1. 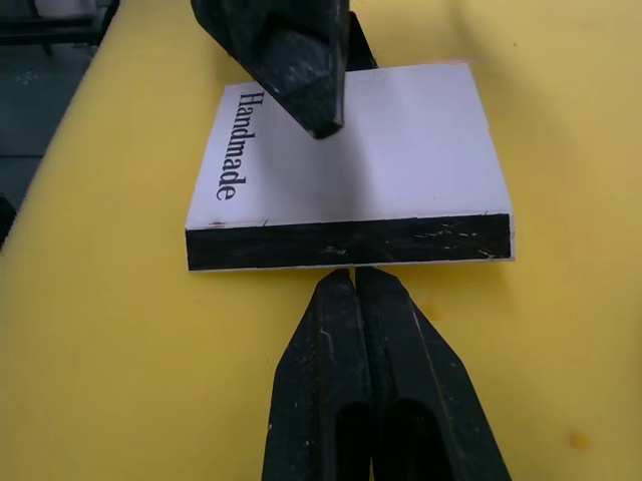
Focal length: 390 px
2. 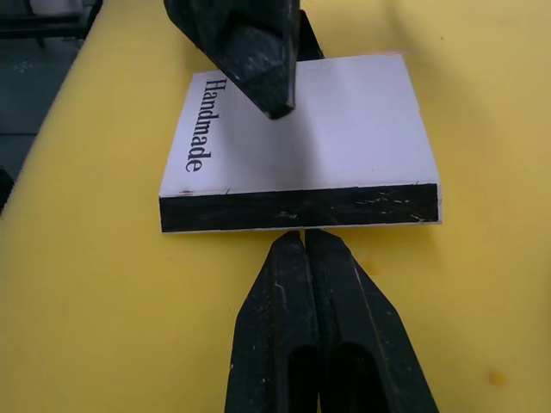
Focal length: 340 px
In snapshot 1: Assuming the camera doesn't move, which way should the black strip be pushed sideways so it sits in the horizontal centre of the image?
Left.
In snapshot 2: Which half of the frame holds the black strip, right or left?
Right.
